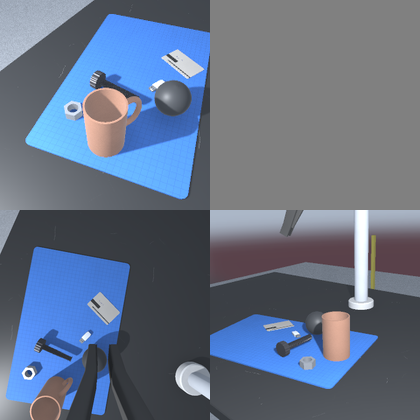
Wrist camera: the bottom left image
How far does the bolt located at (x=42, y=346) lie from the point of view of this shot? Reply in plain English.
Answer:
It's 0.369 meters away.
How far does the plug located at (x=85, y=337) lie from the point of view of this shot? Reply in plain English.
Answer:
It's 0.402 meters away.
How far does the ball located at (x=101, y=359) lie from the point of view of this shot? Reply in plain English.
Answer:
It's 0.352 meters away.
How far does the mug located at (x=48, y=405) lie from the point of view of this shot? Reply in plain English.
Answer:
It's 0.358 meters away.
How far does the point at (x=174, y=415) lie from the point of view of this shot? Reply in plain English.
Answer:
It's 0.439 meters away.
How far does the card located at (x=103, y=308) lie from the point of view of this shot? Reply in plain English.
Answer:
It's 0.417 meters away.
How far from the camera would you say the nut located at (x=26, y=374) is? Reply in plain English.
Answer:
About 0.378 meters.
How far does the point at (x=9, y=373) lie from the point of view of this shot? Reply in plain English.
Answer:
0.383 meters.
